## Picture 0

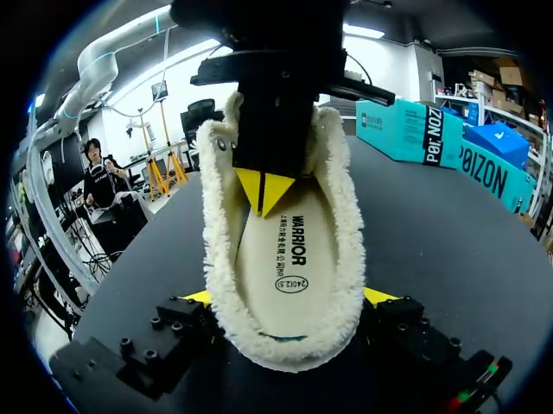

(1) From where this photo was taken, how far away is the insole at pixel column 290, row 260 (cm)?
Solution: 9.8 centimetres
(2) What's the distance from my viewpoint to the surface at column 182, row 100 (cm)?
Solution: 226.5 centimetres
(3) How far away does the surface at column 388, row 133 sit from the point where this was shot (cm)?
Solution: 34.8 centimetres
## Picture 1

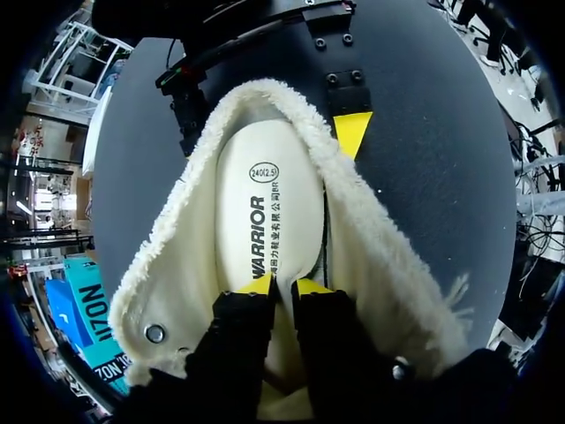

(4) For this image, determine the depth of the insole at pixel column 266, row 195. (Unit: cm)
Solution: 9.7 centimetres
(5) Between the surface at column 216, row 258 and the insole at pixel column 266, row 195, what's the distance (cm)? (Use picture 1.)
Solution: 4.8 centimetres
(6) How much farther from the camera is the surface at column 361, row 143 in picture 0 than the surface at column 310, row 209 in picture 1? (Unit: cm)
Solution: 41.1 centimetres
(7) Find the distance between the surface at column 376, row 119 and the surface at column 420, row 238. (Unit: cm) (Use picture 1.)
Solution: 8.4 centimetres
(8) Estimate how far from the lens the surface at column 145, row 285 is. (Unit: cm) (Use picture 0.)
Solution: 11.9 centimetres
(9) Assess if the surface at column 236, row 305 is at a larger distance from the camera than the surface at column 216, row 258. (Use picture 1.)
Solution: no
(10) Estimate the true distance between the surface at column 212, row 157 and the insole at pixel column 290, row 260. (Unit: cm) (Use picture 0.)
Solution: 7.5 centimetres
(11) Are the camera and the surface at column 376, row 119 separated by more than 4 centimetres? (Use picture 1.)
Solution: yes
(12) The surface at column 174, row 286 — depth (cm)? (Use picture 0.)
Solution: 12.0 centimetres
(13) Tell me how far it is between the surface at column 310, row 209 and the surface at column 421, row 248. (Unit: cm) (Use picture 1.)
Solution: 8.0 centimetres
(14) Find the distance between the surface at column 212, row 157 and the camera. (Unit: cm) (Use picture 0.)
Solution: 9.6 centimetres
